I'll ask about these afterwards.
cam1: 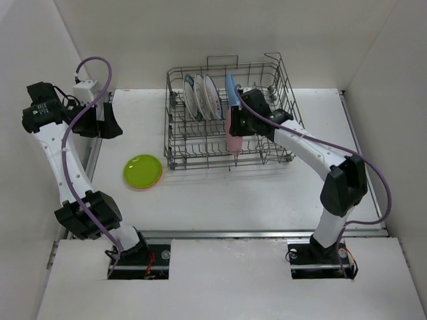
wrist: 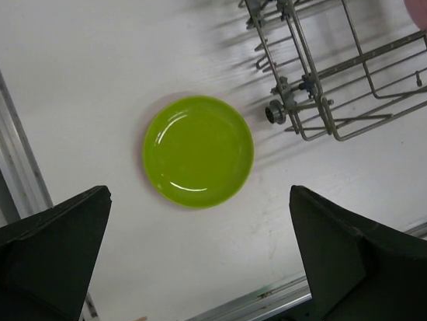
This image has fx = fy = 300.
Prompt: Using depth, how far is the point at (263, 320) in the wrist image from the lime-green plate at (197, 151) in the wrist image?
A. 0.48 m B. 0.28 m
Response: B. 0.28 m

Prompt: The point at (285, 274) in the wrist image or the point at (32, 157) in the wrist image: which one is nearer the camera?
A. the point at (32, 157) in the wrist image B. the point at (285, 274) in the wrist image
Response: A. the point at (32, 157) in the wrist image

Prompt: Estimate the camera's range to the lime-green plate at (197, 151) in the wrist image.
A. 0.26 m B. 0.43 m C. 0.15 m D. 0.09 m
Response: B. 0.43 m

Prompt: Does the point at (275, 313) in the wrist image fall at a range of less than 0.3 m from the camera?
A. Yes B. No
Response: B. No

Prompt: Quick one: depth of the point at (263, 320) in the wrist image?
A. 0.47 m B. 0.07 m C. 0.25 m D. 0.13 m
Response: A. 0.47 m

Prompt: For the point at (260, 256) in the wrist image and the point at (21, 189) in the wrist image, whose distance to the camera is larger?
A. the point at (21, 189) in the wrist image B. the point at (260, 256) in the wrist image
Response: B. the point at (260, 256) in the wrist image

